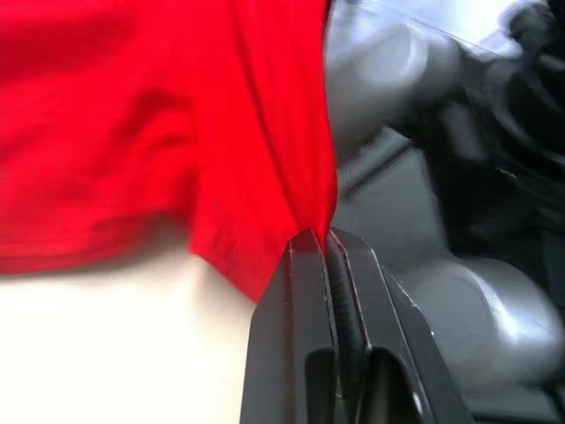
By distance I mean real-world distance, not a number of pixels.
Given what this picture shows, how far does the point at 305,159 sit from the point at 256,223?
0.085 ft

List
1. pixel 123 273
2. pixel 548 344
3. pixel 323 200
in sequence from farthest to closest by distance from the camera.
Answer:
1. pixel 548 344
2. pixel 123 273
3. pixel 323 200

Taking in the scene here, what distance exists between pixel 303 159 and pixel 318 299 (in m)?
0.049

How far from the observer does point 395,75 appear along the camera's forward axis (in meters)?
0.293

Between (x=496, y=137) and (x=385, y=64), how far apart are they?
0.110 m

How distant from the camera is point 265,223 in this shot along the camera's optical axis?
10.8cm

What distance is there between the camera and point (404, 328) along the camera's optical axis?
0.061 m

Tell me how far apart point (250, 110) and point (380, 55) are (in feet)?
0.762

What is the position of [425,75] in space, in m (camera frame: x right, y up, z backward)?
(0.126, 0.117, -0.294)

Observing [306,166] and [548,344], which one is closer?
[306,166]

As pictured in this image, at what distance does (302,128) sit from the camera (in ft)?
0.337

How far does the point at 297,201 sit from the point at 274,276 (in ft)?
0.098

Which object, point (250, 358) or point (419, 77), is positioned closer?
point (250, 358)

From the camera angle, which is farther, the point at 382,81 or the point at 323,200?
the point at 382,81

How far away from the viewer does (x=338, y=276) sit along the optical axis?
7.2cm

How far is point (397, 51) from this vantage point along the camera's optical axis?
0.295 meters

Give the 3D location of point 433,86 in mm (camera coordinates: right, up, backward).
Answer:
(133, 109, -297)

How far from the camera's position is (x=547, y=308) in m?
0.233

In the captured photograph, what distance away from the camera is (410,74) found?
293 millimetres

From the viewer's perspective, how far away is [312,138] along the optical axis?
3.94 inches

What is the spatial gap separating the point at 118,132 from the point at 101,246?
49mm

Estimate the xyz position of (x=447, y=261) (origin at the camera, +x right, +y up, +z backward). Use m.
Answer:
(0.134, -0.040, -0.274)

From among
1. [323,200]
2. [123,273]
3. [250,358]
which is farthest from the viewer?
[123,273]
